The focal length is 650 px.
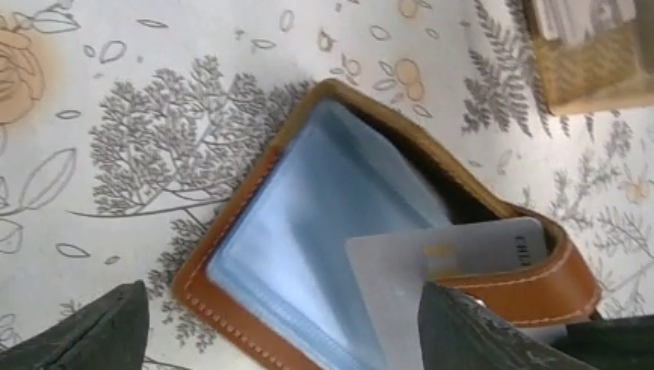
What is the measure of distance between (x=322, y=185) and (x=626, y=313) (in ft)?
0.657

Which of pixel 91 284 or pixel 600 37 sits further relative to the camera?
pixel 600 37

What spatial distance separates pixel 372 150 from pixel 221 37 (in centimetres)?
5.8

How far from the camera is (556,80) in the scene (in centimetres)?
27.9

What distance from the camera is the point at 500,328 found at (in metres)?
0.113

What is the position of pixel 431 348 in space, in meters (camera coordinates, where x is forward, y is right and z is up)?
(0.139, 0.022, -0.035)

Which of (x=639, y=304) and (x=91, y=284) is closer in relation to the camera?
(x=91, y=284)

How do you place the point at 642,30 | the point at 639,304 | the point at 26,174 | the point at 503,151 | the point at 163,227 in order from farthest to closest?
the point at 639,304 → the point at 503,151 → the point at 642,30 → the point at 163,227 → the point at 26,174

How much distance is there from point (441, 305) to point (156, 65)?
0.362 ft

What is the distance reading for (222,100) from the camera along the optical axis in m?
0.201

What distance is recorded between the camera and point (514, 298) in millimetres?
162

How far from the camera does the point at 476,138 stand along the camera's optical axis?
26.3cm

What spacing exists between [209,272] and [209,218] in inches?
0.71

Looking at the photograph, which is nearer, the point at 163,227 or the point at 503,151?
the point at 163,227

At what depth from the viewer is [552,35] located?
0.911 ft

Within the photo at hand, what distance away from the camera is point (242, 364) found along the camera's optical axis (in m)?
0.201

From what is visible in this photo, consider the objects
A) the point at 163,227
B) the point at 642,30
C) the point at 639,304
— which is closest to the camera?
the point at 163,227

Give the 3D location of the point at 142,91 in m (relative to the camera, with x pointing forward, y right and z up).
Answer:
(0.187, -0.053, 0.027)

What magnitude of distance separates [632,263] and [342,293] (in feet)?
0.625

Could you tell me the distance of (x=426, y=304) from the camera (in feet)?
0.476

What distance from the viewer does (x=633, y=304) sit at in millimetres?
321

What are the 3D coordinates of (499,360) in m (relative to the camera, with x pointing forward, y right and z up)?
(0.097, 0.026, -0.026)

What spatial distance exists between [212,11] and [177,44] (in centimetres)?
1.6
